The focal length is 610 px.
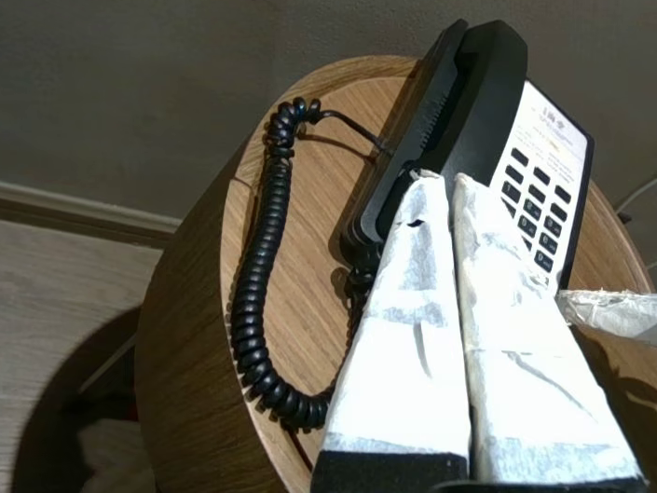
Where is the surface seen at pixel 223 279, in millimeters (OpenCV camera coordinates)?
(-50, 16, 308)

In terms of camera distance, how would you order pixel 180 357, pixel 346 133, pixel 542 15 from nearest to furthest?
pixel 180 357, pixel 346 133, pixel 542 15

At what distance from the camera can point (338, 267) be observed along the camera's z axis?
1.165ft

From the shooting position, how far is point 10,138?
0.726m

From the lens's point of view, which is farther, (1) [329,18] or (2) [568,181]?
(1) [329,18]

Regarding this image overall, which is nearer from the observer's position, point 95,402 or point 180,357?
point 180,357

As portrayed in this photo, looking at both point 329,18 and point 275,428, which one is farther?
point 329,18

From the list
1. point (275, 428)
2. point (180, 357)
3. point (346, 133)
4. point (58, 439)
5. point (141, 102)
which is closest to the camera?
point (275, 428)

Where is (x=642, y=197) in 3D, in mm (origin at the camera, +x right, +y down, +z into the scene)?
(485, -76, 883)

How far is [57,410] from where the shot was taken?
80.1 centimetres

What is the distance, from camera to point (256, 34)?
0.586 m

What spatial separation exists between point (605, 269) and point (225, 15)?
0.412 m

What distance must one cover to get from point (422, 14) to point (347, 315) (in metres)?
0.347

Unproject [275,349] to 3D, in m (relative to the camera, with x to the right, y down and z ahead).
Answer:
(-0.025, 0.051, 0.312)

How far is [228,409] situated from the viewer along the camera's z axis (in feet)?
0.986

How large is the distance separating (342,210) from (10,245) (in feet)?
2.089

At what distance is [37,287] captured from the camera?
2.767 ft

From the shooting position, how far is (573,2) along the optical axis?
0.546 metres

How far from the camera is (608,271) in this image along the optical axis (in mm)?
502

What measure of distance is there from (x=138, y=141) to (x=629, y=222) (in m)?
0.762

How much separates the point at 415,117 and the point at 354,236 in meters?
0.093

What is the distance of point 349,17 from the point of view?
1.857 feet

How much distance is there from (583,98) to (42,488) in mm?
787
